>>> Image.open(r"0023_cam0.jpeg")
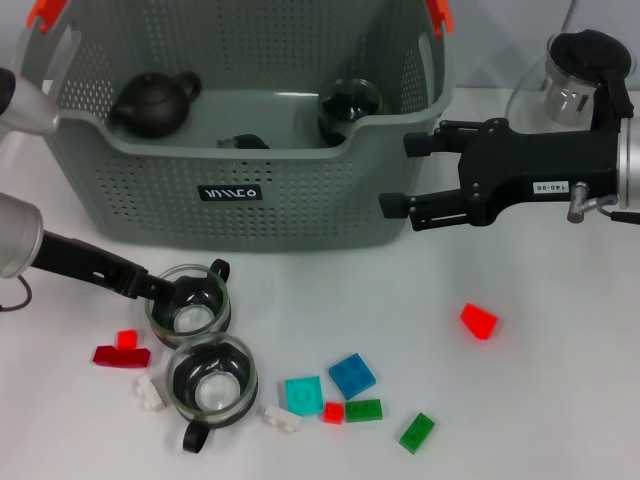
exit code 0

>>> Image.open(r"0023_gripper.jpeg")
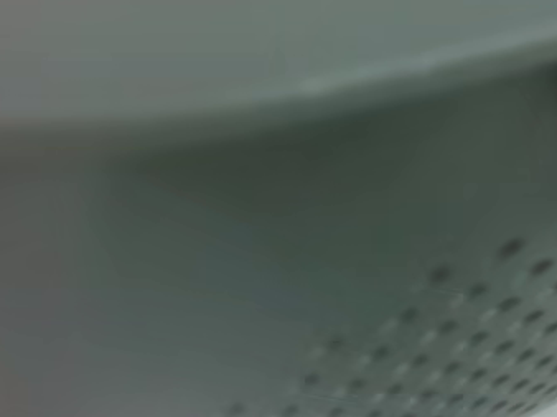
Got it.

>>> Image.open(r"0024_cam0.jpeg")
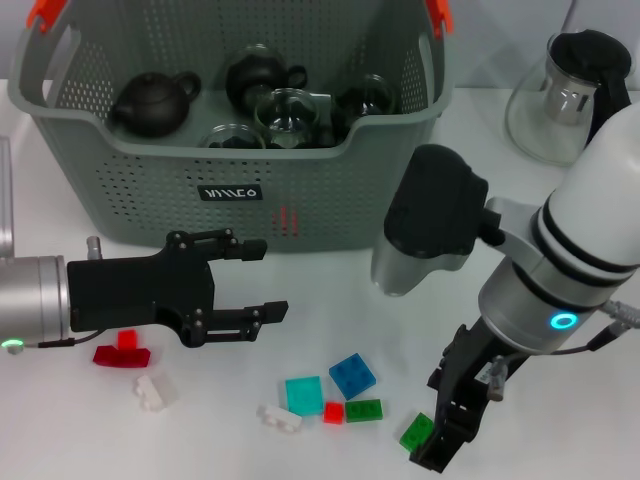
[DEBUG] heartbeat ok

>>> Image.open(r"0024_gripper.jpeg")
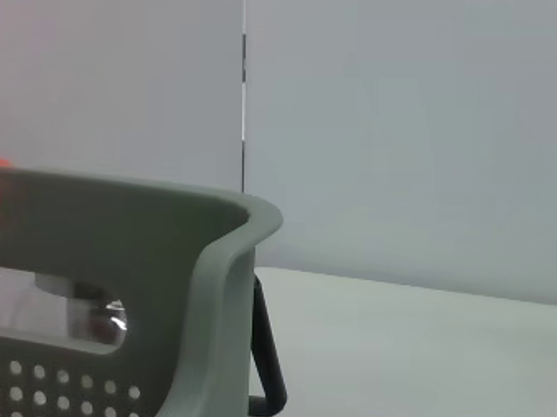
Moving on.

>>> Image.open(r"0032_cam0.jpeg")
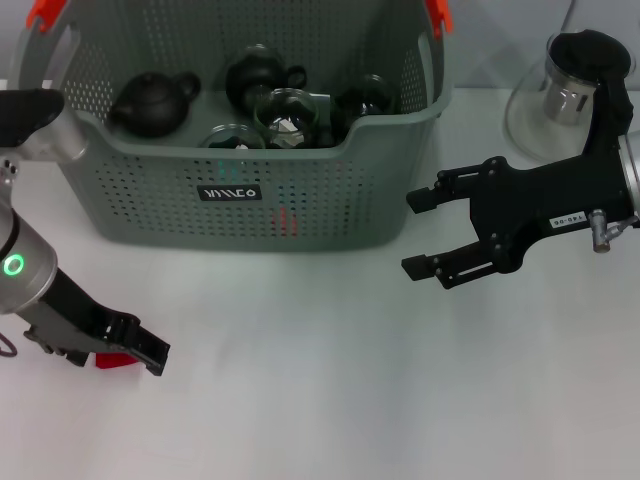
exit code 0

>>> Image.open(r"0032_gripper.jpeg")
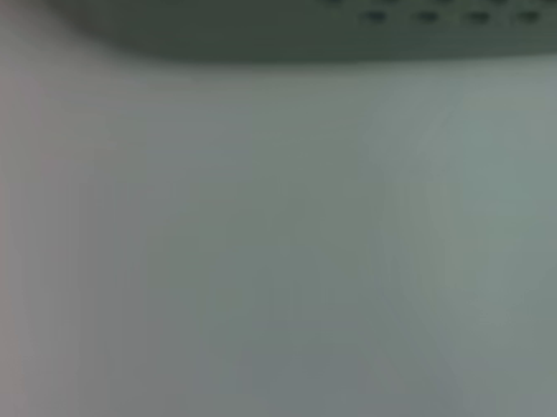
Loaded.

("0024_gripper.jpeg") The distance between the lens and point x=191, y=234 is 33.0 centimeters.
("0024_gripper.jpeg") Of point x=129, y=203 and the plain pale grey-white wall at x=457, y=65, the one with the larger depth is the plain pale grey-white wall at x=457, y=65.
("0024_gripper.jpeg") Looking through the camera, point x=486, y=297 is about 85.2 centimeters away.
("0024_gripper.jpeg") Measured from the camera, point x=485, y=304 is 83.4 centimeters away.
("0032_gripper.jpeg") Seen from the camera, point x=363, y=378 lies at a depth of 21.8 centimeters.
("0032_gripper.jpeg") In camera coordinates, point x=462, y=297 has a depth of 22.4 centimeters.
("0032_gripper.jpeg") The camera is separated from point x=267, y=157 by 22.2 centimeters.
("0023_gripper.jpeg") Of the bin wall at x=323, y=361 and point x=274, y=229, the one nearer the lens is point x=274, y=229.
